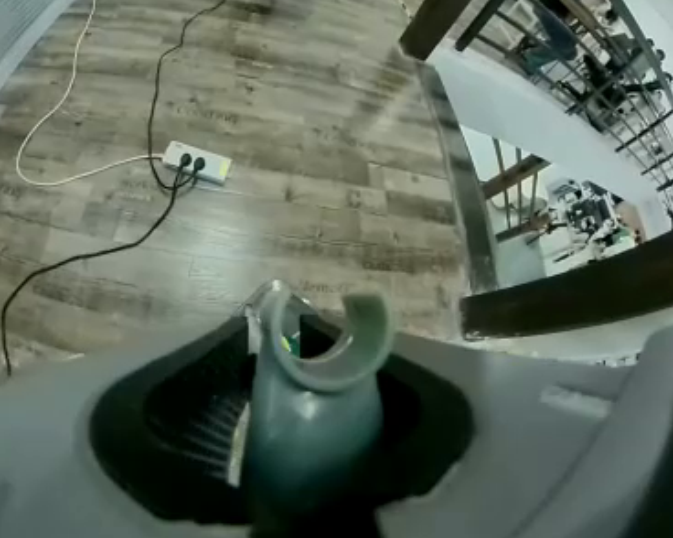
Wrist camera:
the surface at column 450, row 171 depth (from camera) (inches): 48
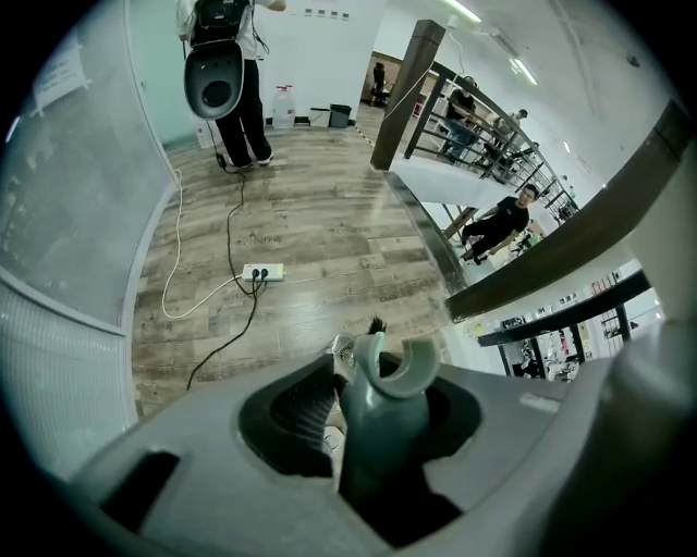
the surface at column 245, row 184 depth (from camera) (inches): 42
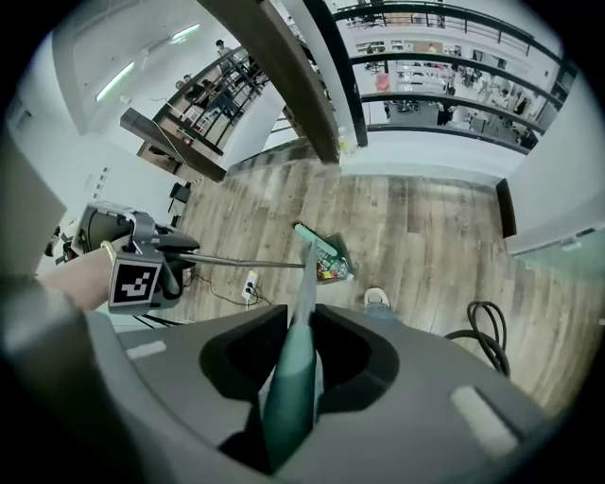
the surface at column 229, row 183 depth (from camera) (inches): 60
